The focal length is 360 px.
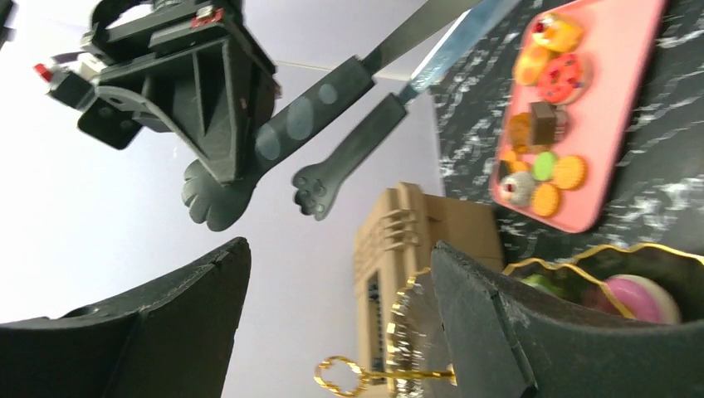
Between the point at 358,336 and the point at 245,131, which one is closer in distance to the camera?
the point at 245,131

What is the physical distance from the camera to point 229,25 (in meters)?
0.192

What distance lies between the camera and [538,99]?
556 mm

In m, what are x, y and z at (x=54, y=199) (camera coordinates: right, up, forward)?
(-0.575, 0.006, 0.700)

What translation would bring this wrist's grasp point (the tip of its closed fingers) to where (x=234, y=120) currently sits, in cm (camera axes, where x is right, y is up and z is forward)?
(-5.5, 6.0, 3.5)

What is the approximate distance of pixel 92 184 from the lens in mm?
725

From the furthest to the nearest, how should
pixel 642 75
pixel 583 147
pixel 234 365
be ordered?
pixel 234 365, pixel 583 147, pixel 642 75

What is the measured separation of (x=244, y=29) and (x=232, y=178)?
0.092 metres

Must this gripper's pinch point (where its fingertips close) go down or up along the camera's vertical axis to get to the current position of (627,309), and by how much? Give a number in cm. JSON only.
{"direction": "down", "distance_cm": 8.4}

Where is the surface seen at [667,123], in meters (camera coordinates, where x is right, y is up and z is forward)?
(0.338, 0.082, 0.371)

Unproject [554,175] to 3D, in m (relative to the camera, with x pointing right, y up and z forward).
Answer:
(0.294, 0.038, 0.499)

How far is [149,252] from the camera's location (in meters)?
0.705

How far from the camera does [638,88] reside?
0.404 meters

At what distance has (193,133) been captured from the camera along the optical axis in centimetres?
19.6

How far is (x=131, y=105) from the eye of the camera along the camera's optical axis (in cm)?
22.3

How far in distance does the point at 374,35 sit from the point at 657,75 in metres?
0.578

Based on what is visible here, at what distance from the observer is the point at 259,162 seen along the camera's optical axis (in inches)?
7.31

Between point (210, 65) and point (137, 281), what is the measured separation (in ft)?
2.050

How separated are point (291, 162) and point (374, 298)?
389 millimetres

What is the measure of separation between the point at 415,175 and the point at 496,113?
25.6 centimetres

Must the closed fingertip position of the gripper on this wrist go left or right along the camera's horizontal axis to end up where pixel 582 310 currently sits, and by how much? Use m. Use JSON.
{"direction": "right", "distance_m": 0.054}

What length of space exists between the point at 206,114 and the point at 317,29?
2.321 feet

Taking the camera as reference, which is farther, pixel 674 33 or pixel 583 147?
pixel 583 147

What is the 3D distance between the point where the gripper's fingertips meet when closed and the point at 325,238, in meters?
0.644

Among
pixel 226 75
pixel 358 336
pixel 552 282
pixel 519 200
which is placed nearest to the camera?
pixel 226 75

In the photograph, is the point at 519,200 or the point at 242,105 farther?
the point at 519,200

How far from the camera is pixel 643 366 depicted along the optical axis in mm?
48
